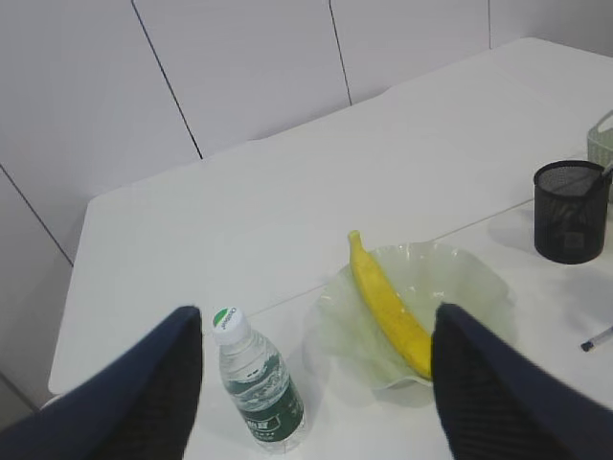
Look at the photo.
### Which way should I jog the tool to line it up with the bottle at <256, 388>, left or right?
I'm going with left.

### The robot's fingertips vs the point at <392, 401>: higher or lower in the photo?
In the photo, the robot's fingertips appear higher than the point at <392, 401>.

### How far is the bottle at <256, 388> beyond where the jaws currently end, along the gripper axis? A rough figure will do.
The bottle at <256, 388>: 9 in.

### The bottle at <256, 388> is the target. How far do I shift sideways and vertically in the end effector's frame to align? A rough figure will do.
Go 2 in to the left and 9 in down.

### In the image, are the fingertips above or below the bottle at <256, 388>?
The fingertips appear above the bottle at <256, 388> in the image.

